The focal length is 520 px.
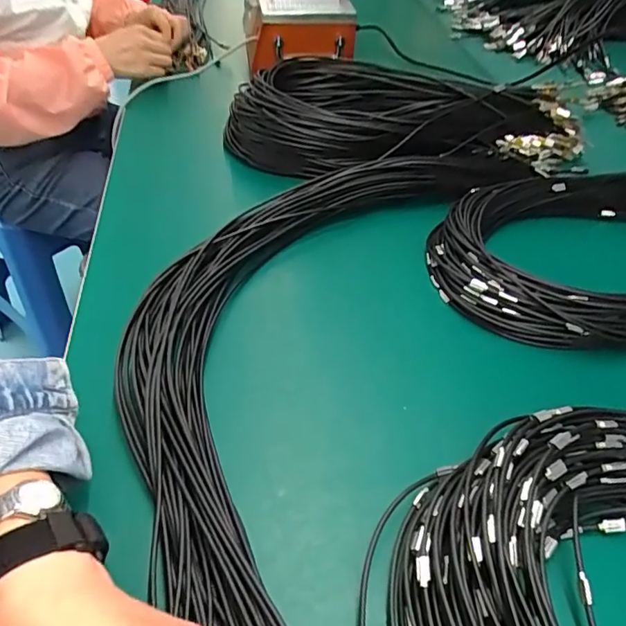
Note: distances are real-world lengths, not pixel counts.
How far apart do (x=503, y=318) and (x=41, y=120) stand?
0.743 metres

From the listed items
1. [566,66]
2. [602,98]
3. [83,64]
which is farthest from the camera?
[566,66]

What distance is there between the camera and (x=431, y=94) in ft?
2.440

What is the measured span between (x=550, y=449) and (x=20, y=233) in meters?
1.233

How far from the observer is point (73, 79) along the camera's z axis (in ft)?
2.530

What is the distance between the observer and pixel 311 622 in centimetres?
31.4

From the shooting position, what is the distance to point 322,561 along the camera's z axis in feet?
1.115

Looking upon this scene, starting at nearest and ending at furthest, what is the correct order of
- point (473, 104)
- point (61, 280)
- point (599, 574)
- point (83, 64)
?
point (599, 574), point (473, 104), point (83, 64), point (61, 280)

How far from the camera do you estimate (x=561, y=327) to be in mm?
472

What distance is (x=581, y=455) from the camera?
35.0 centimetres

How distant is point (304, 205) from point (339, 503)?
33.8cm

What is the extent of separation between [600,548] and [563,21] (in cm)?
104.3

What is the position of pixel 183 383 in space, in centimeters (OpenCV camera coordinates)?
(-10.3, 5.7, 41.4)

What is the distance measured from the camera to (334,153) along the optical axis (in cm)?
67.1

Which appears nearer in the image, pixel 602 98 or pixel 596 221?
pixel 596 221

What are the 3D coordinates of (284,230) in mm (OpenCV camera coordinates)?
(-32, -91, 571)

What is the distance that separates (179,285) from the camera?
0.494m

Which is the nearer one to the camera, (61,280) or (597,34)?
(597,34)

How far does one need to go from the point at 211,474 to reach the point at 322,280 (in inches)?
10.01

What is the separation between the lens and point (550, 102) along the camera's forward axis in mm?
713

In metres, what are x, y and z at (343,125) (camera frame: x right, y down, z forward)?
(0.039, -0.239, 0.662)

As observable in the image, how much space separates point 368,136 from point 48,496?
21.56 inches

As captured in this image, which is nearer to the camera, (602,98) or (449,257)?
(449,257)
